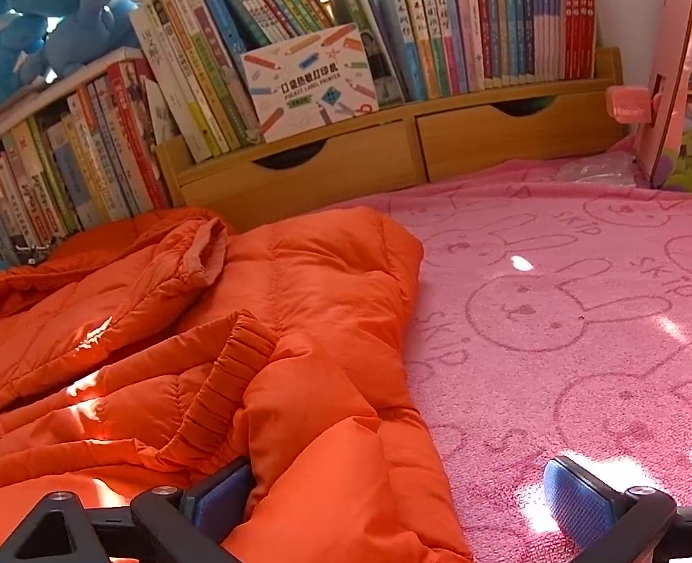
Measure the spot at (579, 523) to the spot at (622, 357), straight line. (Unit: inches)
4.7 in.

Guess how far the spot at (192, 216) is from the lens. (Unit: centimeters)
38.6 cm.

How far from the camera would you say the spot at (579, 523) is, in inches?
3.7 in.

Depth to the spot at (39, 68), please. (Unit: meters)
0.435 m.

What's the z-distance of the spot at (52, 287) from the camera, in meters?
0.351 m.

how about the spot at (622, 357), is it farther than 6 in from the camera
Yes.

